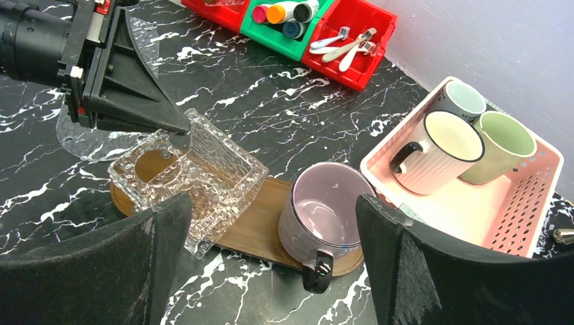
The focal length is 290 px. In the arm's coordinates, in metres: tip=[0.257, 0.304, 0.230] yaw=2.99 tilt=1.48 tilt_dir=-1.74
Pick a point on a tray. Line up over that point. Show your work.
Tray: pixel (250, 238)
Going straight down, the gripper lands at: (241, 291)
Gap right in the picture: about 0.003 m
Gap up in the picture: about 0.050 m
Picture right, in the arm's axes = (cos(yaw), sin(yaw)) = (cos(2.99), sin(2.99)) = (-0.989, 0.151)
Picture up, in the arm's axes = (-sin(yaw), cos(yaw)) = (-0.151, -0.989)
Move = gap right * picture right + gap up * picture up = 0.003 * (-0.989, 0.151) + 0.050 * (-0.151, -0.989) = (-0.011, -0.049) m
Target = tip + move = (0.257, 0.304) + (-0.011, -0.049) = (0.246, 0.255) m
Length of the move = sqrt((-0.011)^2 + (-0.049)^2) = 0.050 m
Lined up before the move (within 0.02 m)? 0.050 >= 0.02, so no
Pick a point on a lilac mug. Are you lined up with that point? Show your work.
Lilac mug: pixel (317, 220)
Going straight down, the gripper lands at: (241, 291)
Gap right in the picture: about 0.081 m
Gap up in the picture: about 0.075 m
Picture right, in the arm's axes = (cos(yaw), sin(yaw)) = (cos(2.99), sin(2.99)) = (-0.989, 0.151)
Picture up, in the arm's axes = (-sin(yaw), cos(yaw)) = (-0.151, -0.989)
Move = gap right * picture right + gap up * picture up = 0.081 * (-0.989, 0.151) + 0.075 * (-0.151, -0.989) = (-0.091, -0.062) m
Target = tip + move = (0.257, 0.304) + (-0.091, -0.062) = (0.166, 0.242) m
Length of the move = sqrt((-0.091)^2 + (-0.062)^2) = 0.110 m
Lined up (within 0.02 m)? 0.110 >= 0.02, so no
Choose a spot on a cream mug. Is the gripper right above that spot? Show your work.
Cream mug: pixel (441, 150)
Going straight down, the gripper lands at: (241, 291)
Gap right in the picture: about 0.225 m
Gap up in the picture: about 0.148 m
Picture right, in the arm's axes = (cos(yaw), sin(yaw)) = (cos(2.99), sin(2.99)) = (-0.989, 0.151)
Picture up, in the arm's axes = (-sin(yaw), cos(yaw)) = (-0.151, -0.989)
Move = gap right * picture right + gap up * picture up = 0.225 * (-0.989, 0.151) + 0.148 * (-0.151, -0.989) = (-0.245, -0.112) m
Target = tip + move = (0.257, 0.304) + (-0.245, -0.112) = (0.012, 0.192) m
Length of the move = sqrt((-0.245)^2 + (-0.112)^2) = 0.269 m
Lined up (within 0.02 m)? 0.269 >= 0.02, so no
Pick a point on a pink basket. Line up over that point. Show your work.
Pink basket: pixel (491, 213)
Going straight down, the gripper lands at: (241, 291)
Gap right in the picture: about 0.375 m
Gap up in the picture: about 0.123 m
Picture right, in the arm's axes = (cos(yaw), sin(yaw)) = (cos(2.99), sin(2.99)) = (-0.989, 0.151)
Picture up, in the arm's axes = (-sin(yaw), cos(yaw)) = (-0.151, -0.989)
Move = gap right * picture right + gap up * picture up = 0.375 * (-0.989, 0.151) + 0.123 * (-0.151, -0.989) = (-0.389, -0.065) m
Target = tip + move = (0.257, 0.304) + (-0.389, -0.065) = (-0.132, 0.239) m
Length of the move = sqrt((-0.389)^2 + (-0.065)^2) = 0.394 m
Lined up before the move (within 0.02 m)? 0.394 >= 0.02, so no
